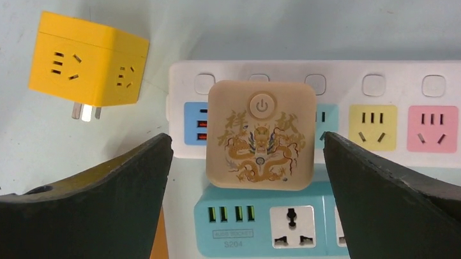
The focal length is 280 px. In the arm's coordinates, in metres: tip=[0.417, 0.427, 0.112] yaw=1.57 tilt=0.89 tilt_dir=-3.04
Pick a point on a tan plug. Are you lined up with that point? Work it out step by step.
Tan plug: at (261, 134)
Spot straight below the gripper: (247, 138)
Error right in the picture ≈ 0.008 m
Error up in the picture ≈ 0.003 m
Picture right, in the arm's axes = (cos(yaw), sin(yaw)) = (cos(1.57), sin(1.57)) = (0.001, 1.000)
Picture up, in the arm's axes = (-sin(yaw), cos(yaw)) = (-1.000, 0.001)
Move = error right × picture right + error up × picture up = 0.008 × (0.001, 1.000) + 0.003 × (-1.000, 0.001) = (-0.003, 0.008) m
New position = tip + move = (0.417, 0.427) + (-0.003, 0.008) = (0.414, 0.435) m
Length of the move = √((-0.003)² + 0.008²) = 0.009 m
Lined up (within 0.02 m)? 0.009 < 0.02, so yes
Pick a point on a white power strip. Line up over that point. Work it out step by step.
White power strip: at (422, 80)
Spot straight below the gripper: (247, 138)
Error right in the picture ≈ 0.118 m
Error up in the picture ≈ 0.036 m
Picture right, in the arm's axes = (cos(yaw), sin(yaw)) = (cos(1.57), sin(1.57)) = (0.001, 1.000)
Picture up, in the arm's axes = (-sin(yaw), cos(yaw)) = (-1.000, 0.001)
Move = error right × picture right + error up × picture up = 0.118 × (0.001, 1.000) + 0.036 × (-1.000, 0.001) = (-0.036, 0.118) m
New position = tip + move = (0.417, 0.427) + (-0.036, 0.118) = (0.381, 0.545) m
Length of the move = √((-0.036)² + 0.118²) = 0.123 m
Lined up already (within 0.02 m)? 0.123 ≥ 0.02, so no
